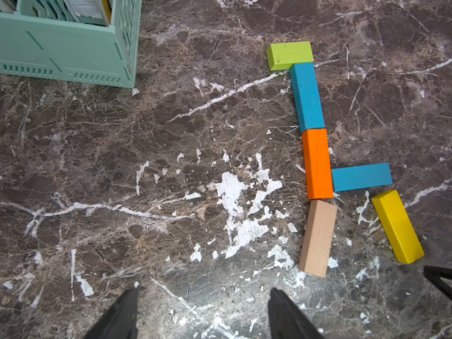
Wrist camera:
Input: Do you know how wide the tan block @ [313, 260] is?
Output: 3.6cm
